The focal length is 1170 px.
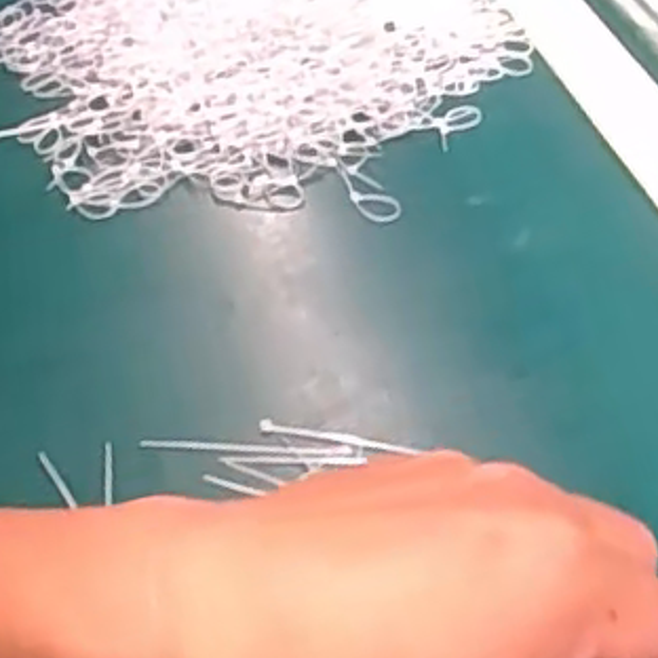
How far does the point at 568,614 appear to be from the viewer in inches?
10.42

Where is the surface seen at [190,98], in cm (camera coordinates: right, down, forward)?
(-7.0, -11.8, 58.6)

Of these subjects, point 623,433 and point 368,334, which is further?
point 368,334

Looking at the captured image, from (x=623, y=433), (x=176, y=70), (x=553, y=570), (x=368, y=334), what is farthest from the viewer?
(x=176, y=70)

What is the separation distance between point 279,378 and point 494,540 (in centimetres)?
20.2

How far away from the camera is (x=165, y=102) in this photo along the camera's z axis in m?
0.586

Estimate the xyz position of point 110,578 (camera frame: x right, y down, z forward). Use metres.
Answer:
(-0.049, 0.056, 0.268)

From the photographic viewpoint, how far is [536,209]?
0.516m

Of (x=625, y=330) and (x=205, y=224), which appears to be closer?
(x=625, y=330)

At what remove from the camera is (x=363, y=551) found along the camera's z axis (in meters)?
0.266

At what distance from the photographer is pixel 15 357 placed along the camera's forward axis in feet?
1.567

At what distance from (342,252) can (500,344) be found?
0.287 feet

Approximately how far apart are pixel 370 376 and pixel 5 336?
155 millimetres

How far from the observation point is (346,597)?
0.258 m

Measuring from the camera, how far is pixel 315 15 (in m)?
0.617

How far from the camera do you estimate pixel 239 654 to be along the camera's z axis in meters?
0.255

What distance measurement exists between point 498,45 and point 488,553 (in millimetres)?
400

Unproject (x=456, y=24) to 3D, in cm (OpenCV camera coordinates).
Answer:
(6.8, -16.2, 61.6)

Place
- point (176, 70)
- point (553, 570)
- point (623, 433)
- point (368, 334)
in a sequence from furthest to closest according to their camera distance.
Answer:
point (176, 70) > point (368, 334) > point (623, 433) > point (553, 570)

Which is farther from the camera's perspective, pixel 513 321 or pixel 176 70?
pixel 176 70

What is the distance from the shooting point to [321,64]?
592 millimetres

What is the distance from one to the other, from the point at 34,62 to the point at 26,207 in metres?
0.126

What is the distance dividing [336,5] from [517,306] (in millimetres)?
236
